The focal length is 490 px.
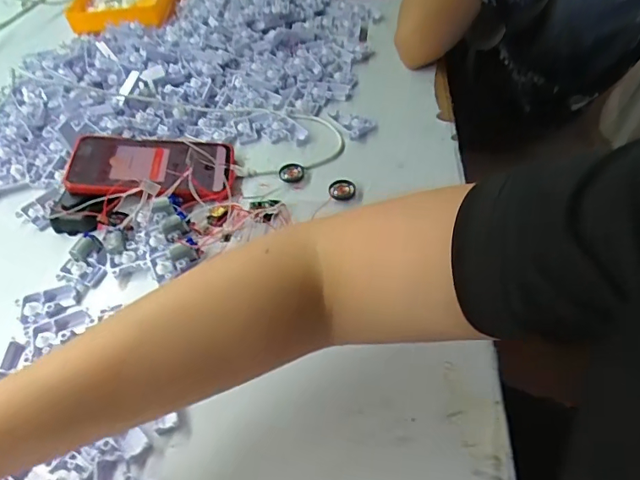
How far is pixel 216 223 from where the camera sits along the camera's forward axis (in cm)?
46.6

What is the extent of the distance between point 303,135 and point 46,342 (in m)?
0.326

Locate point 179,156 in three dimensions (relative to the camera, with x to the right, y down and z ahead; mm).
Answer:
(-145, -86, 496)

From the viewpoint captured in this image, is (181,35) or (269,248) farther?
(181,35)

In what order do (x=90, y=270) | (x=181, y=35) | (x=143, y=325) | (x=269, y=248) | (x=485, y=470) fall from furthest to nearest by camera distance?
1. (x=181, y=35)
2. (x=90, y=270)
3. (x=485, y=470)
4. (x=269, y=248)
5. (x=143, y=325)

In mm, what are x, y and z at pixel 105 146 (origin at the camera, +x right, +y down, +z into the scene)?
(-226, -98, 499)

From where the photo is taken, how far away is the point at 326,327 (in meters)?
0.282

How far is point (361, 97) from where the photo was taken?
0.566 metres

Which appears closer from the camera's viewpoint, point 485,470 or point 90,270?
point 485,470

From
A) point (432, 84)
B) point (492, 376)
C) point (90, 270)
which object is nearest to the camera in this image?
point (492, 376)

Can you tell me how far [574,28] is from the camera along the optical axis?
2.317 feet

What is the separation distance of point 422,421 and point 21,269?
14.97 inches

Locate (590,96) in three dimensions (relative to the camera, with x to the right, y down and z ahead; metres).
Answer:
(0.432, -0.230, 0.822)

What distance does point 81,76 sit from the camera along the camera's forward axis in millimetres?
622

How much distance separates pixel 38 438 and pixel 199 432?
0.396 ft

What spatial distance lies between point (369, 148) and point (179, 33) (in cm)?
35.9

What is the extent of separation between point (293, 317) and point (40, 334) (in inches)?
9.66

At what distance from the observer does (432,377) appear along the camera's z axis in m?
0.356

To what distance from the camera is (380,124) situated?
0.543 meters

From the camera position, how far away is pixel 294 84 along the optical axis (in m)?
0.599

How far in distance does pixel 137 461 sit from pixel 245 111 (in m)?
0.395

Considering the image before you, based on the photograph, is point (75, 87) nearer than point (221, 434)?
No

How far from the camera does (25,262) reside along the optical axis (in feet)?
1.478
